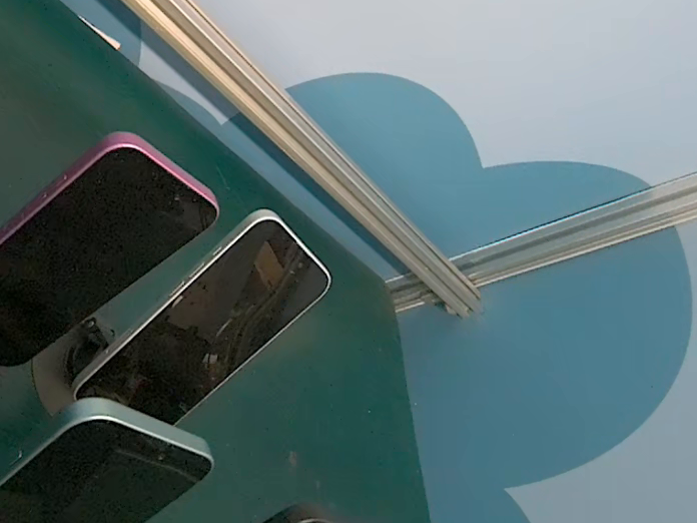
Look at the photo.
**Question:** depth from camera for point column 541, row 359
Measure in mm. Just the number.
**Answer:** 909

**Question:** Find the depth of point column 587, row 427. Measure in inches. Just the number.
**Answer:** 33.9

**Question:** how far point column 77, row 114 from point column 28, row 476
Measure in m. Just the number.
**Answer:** 0.343

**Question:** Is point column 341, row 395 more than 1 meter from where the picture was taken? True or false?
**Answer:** False

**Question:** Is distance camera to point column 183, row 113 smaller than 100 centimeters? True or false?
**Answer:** True

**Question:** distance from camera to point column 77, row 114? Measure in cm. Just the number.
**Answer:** 47.8

